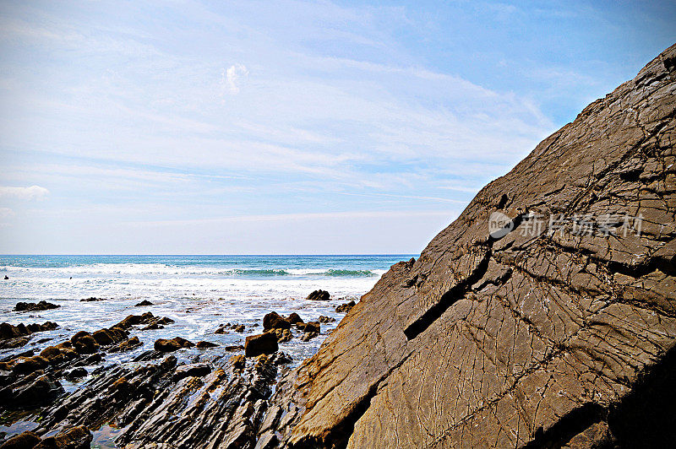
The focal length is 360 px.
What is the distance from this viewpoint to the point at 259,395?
7.55 m

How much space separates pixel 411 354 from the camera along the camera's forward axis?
518 cm

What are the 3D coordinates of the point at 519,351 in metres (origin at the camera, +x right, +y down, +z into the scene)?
(1.98, 1.39, 3.89)

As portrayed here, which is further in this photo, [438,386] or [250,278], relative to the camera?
[250,278]

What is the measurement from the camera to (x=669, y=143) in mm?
3959

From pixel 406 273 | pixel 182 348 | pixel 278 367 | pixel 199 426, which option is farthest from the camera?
pixel 182 348

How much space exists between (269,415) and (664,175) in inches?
270

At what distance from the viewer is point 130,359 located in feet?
34.5

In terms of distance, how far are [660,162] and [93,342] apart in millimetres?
14385

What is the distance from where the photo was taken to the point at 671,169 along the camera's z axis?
12.5 ft

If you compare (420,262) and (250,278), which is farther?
(250,278)

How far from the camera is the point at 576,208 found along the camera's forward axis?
4.52m

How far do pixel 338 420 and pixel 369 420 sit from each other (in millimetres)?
616

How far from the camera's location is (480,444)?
11.5ft

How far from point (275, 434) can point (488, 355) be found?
3.90 metres

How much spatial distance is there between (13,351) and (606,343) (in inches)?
607

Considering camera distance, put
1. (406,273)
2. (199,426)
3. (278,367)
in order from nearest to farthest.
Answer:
(199,426) < (406,273) < (278,367)

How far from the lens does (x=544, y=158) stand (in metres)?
5.67

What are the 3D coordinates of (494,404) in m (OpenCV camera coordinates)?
(1.62, 1.86, 3.69)

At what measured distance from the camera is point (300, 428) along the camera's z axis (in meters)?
5.75

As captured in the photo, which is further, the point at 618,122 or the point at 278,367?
the point at 278,367

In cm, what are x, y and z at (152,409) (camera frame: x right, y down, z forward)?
(-368, 368, 708)

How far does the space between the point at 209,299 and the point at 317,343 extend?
1589 cm
